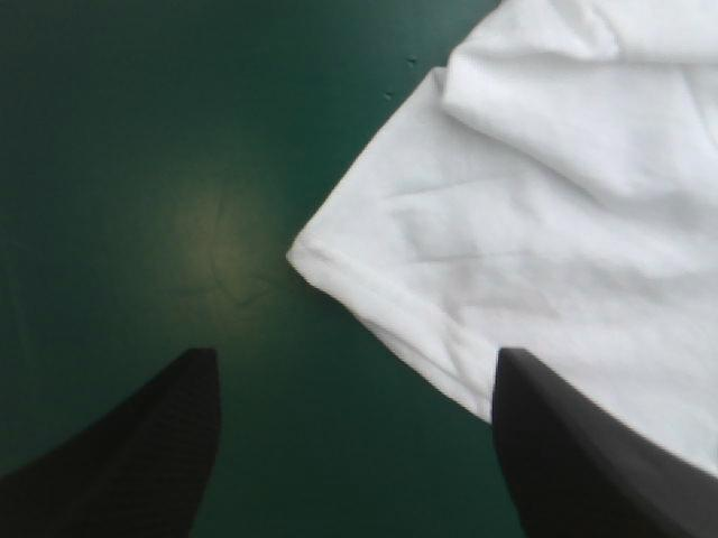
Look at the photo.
How far would I have to move to get from pixel [276, 218] to pixel [227, 367] in a straight line?
(1) 45 mm
(2) 21 mm
(3) 31 mm
(4) 65 mm
4
Between pixel [217, 226] and pixel [108, 302], how far is it?
(1) 122 mm
(2) 56 mm
2
how far away is pixel [108, 302] from the camera in this shot
(1) 135 mm
(2) 224 mm
2
What's the depth to pixel [168, 248]?
(1) 107 mm
(2) 887 mm
(3) 438 mm
(4) 217 mm
4
Say the depth of pixel [227, 367].
(1) 150 mm
(2) 223 mm
2
distance from camera to pixel [73, 24]?
(1) 24 mm
(2) 48 mm
(3) 202 mm
(4) 99 mm
3
How far does the camera sit from pixel [276, 218]?
(1) 101 mm
(2) 432 mm
(3) 895 mm
(4) 208 mm
4
Camera distance of pixel [217, 226]?
(1) 212 mm
(2) 107 mm
1
